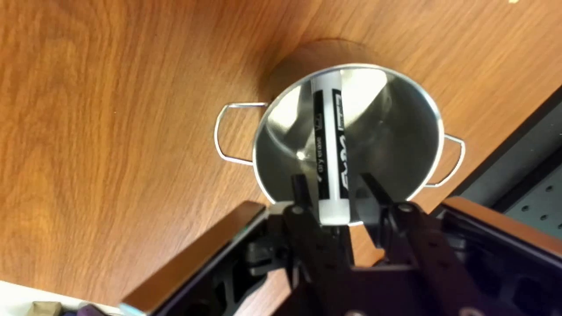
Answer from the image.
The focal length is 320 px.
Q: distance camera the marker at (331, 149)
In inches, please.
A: It's about 6.9 inches away.
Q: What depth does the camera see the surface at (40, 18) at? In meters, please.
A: Depth: 0.193 meters.
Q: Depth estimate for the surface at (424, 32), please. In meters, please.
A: The depth is 0.202 meters.
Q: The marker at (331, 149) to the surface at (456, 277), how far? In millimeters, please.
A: Somewhere around 101 millimeters.
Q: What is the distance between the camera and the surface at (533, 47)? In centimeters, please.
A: I'd say 20.9 centimeters.
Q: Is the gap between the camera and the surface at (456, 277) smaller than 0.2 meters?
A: yep
